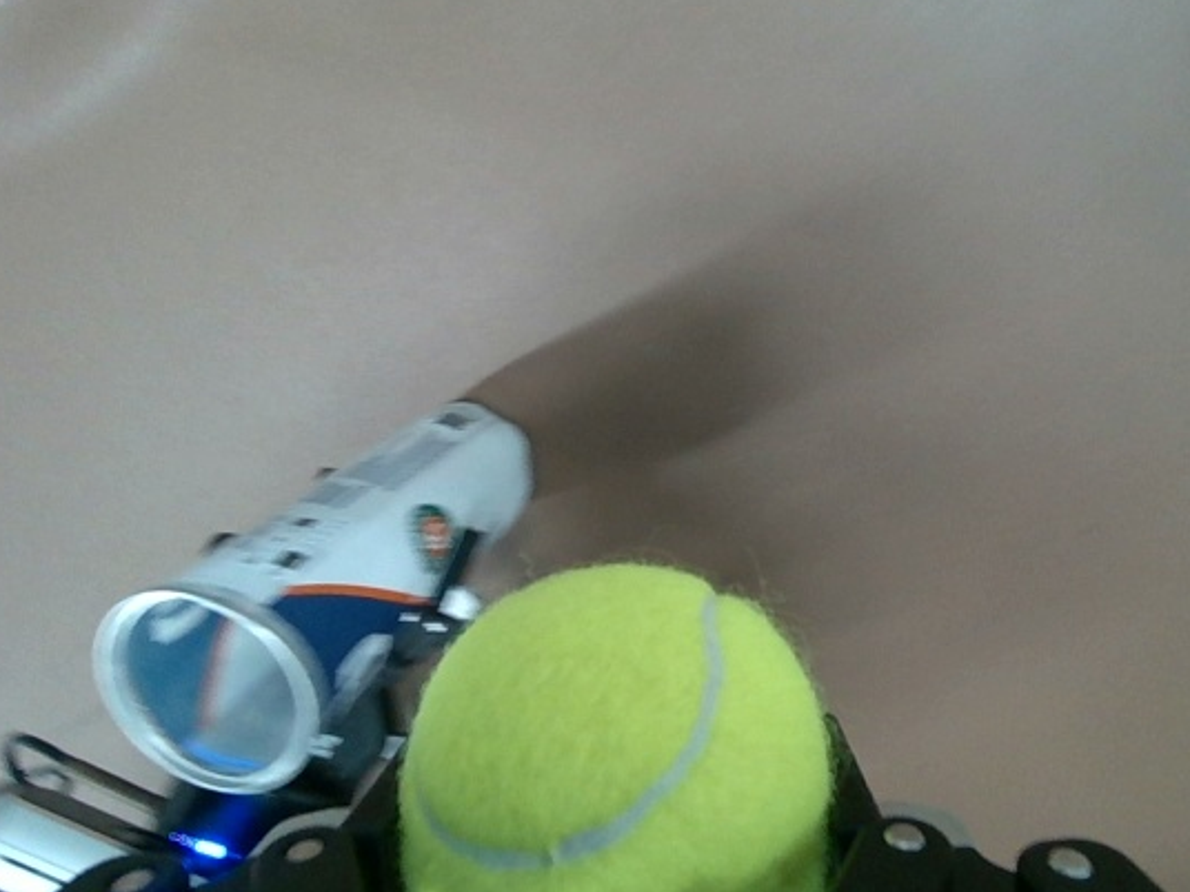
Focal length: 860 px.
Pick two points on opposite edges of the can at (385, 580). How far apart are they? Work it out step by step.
Actual span ~ 21.5 cm
Edges: (128, 737), (530, 493)
Span in the image = sqrt((530 - 128)**2 + (737 - 493)**2) = 470 px
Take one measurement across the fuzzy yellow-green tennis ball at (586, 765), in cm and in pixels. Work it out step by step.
Actual span ~ 6.2 cm
Edges: (405, 765), (829, 765)
Span in the image = 829 - 405 = 424 px
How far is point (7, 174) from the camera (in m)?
0.456
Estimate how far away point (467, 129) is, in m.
0.404
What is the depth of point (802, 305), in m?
0.408
